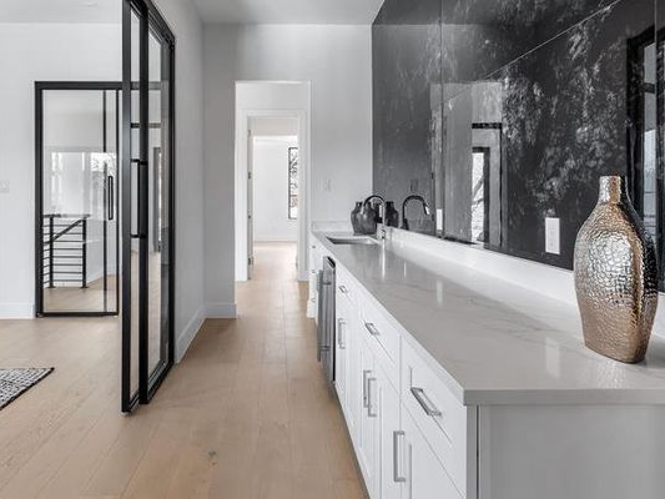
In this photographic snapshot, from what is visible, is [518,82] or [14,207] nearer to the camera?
[518,82]

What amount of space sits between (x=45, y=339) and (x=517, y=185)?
3.83m

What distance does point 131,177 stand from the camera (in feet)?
9.24

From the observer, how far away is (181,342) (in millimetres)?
3759

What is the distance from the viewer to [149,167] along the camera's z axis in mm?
2896

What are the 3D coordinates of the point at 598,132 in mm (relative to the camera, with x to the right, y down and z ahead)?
(743, -335, 1479)

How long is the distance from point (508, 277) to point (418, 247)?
1255 millimetres

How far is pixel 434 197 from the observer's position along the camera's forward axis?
10.2 feet

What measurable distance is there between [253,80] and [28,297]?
118 inches

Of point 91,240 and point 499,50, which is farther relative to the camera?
point 91,240

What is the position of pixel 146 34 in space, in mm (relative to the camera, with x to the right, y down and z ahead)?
(-1081, -1250, 2768)

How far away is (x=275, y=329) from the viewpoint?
4542mm

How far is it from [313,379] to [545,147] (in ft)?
7.03

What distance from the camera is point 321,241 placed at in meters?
3.55

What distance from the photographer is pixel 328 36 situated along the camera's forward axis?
15.8 ft

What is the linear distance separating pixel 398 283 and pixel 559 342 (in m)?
0.83

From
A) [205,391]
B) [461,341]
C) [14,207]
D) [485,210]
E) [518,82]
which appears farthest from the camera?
[14,207]

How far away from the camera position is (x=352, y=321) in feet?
7.68

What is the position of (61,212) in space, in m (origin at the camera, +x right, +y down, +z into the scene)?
(-2.62, -0.36, 4.69)

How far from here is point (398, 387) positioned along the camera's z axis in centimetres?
150

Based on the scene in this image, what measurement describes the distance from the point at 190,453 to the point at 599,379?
1.95 meters

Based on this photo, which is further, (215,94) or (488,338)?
(215,94)

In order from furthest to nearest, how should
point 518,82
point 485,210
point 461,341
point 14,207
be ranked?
point 14,207 > point 485,210 > point 518,82 > point 461,341
